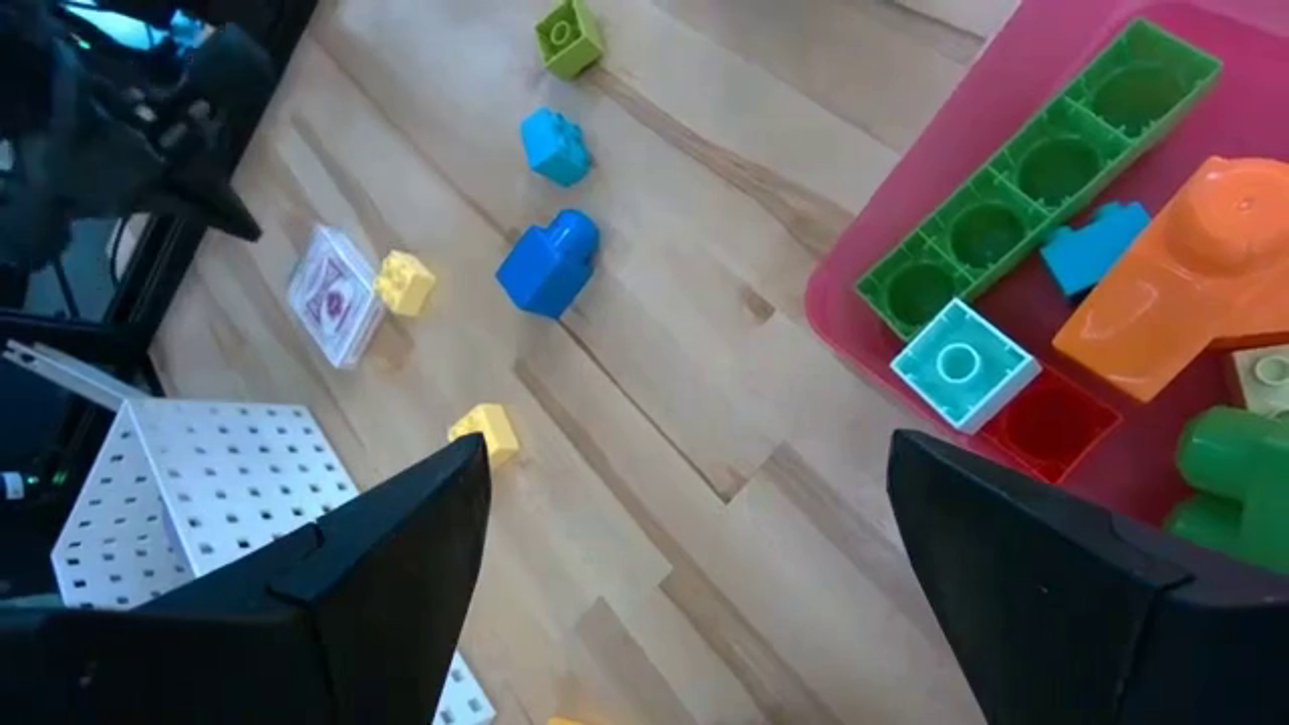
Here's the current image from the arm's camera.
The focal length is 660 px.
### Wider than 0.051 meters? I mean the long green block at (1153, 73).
no

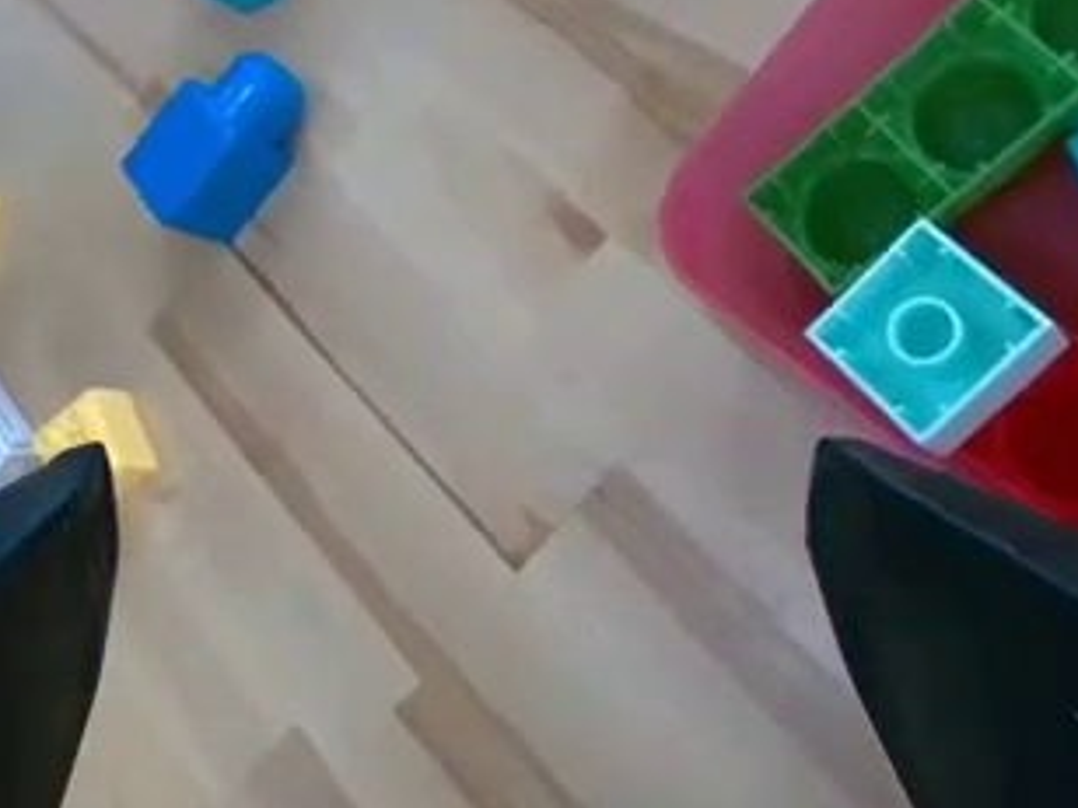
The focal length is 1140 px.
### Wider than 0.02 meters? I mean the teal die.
yes

